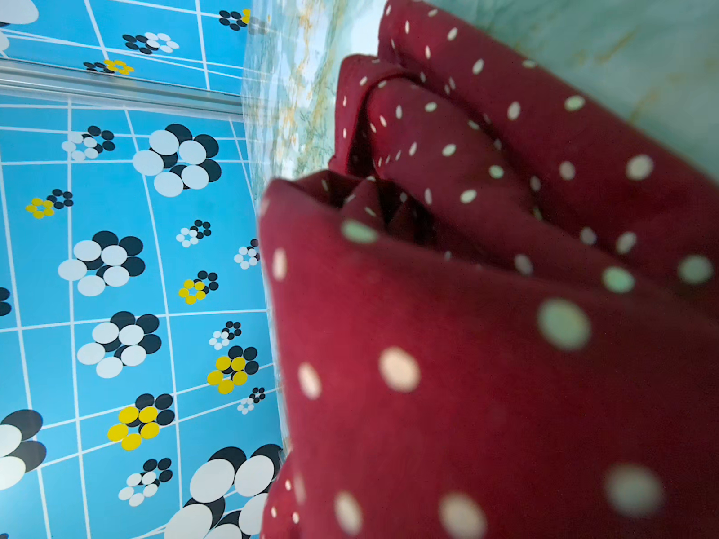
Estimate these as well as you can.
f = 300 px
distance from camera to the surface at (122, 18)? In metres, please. It's roughly 0.473 m from the lens.
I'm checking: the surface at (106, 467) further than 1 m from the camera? No
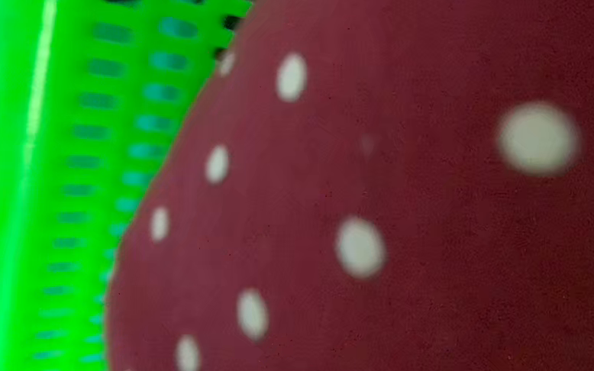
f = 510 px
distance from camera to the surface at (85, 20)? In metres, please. It's roughly 0.099 m from the lens.
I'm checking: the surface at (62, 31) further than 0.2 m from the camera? No
